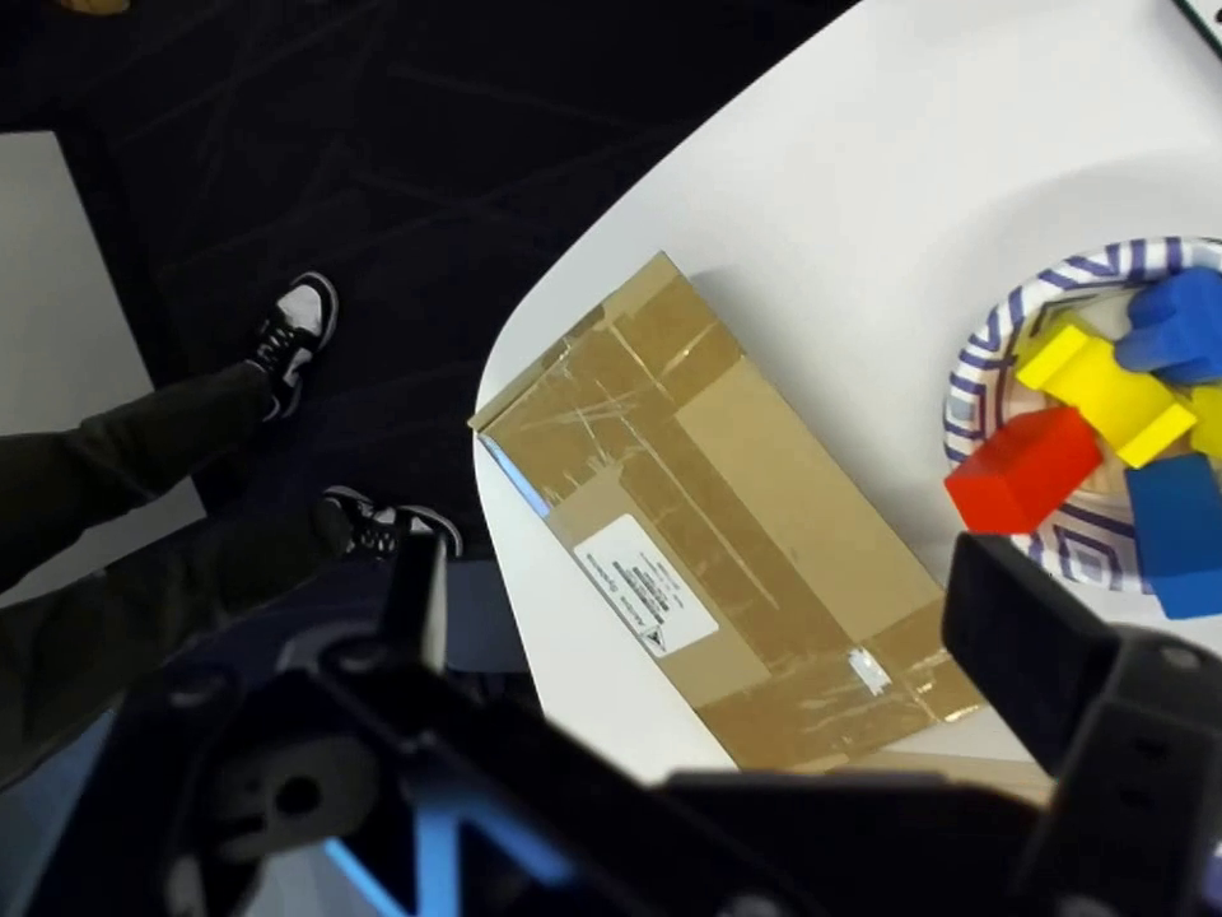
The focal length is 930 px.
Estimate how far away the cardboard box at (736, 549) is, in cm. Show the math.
Actual size: about 25.7 cm
Opposite edges: (563, 336), (891, 740)
Size in pixels = sqrt((891 - 563)^2 + (740 - 336)^2) = 520 px
Distance = focal length * actual size / size in pixels = 930 * 25.7 / 520 = 46.0 cm
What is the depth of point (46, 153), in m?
1.655
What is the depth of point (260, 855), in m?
0.112
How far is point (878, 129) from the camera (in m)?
0.424
